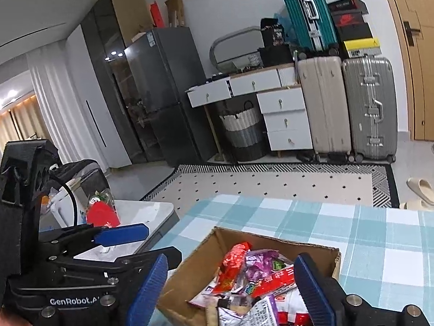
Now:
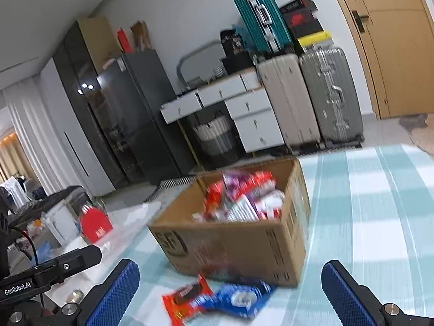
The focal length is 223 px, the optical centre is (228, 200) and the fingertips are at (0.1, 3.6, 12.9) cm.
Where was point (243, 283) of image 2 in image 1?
out of view
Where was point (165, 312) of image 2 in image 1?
out of view
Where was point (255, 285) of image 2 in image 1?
out of view
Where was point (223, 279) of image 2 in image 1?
out of view
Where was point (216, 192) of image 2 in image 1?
[234, 267]
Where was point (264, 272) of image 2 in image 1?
out of view
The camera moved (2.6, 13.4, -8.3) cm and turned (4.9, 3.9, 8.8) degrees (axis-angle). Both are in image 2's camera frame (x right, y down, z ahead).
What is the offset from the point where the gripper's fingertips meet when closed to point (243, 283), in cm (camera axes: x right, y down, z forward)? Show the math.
Same point in image 1: out of view, so can't triangulate
Estimated depth: about 30.5 cm
Right of the camera: about 2.2 cm
Down from the camera: about 12.0 cm
From the fingertips = (right, down, depth) - fingertips = (2.2, 12.0, 30.5) - (0.1, 3.6, 12.9) = (2.1, 8.4, 17.6) cm
If I closed now, would that point be between the fingertips? no
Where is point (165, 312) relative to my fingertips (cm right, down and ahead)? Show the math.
Same point in image 1: out of view, so can't triangulate
Estimated depth: about 31.4 cm
Right of the camera: about -10.1 cm
Down from the camera: about 18.0 cm
From the fingertips = (right, down, depth) - fingertips = (-10.1, 18.0, 31.4) - (0.1, 3.6, 12.9) = (-10.2, 14.4, 18.5) cm
If I closed now, would that point be between the fingertips? no
